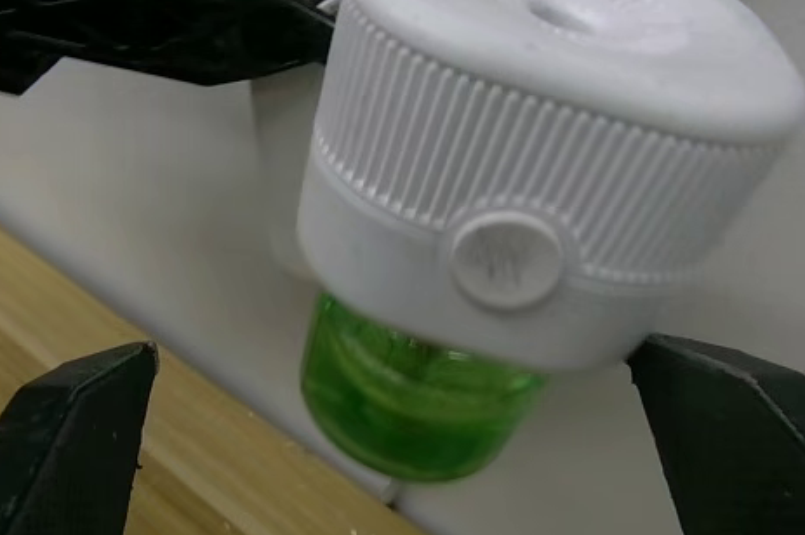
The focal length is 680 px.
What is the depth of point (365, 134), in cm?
7.9
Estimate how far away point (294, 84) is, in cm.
14.4
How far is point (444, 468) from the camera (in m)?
0.126
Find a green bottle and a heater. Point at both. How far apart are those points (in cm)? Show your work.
Green bottle: pixel (416, 393), depth ≈ 11.4 cm
Heater: pixel (546, 134), depth ≈ 7.1 cm
Gap in the image plane ≈ 3.5 cm
Depth gap = 11.4 - 7.1 = 4.3 cm
Straight-line distance = √(gap in the image plane² + depth gap²) = √(3.5² + 4.3²) = 5.5 cm
